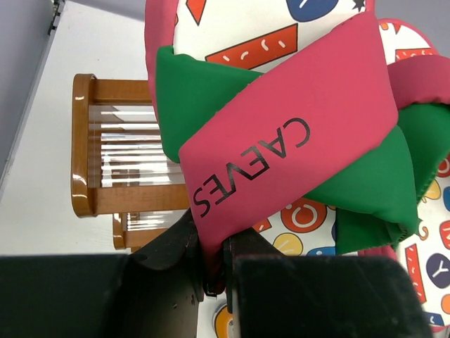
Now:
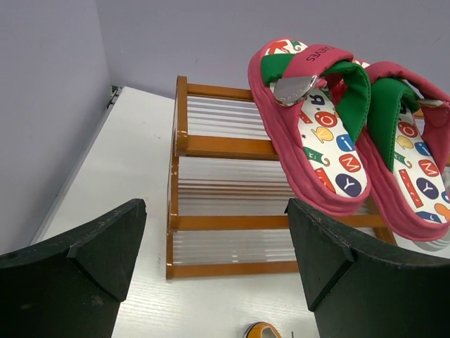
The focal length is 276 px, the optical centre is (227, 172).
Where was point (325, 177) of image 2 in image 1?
hidden
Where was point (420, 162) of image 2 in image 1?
[441, 226]
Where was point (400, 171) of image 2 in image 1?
[408, 249]
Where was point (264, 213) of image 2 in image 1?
hidden
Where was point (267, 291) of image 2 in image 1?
hidden
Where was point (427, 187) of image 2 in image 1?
[441, 269]
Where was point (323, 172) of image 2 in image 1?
hidden
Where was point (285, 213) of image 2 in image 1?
hidden
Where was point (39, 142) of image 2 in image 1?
out of view
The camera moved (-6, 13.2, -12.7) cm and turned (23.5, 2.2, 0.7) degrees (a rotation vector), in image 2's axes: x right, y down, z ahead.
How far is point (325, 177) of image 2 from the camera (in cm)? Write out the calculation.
In image 1: hidden, so can't triangulate
Depth by eye ≈ 26.6 cm
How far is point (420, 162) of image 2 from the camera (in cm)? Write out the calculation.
In image 1: (441, 226)
Lens distortion: small
Corrected for the turn = (441, 226) rotated by (-23.5, -2.2, -0.7) degrees = (463, 355)
Parallax in y = 355 - 162 = 193 px
Pixels from centre = 355 - 172 = 183 px
Depth = (focal length * move down - pixels from centre * move ahead) / parallax = (276 * 13.2 - 183 * (-12.7)) / 193 = (3643.2 - (-2324.1)) / 193 = 5967.3 / 193 = 30.9 cm
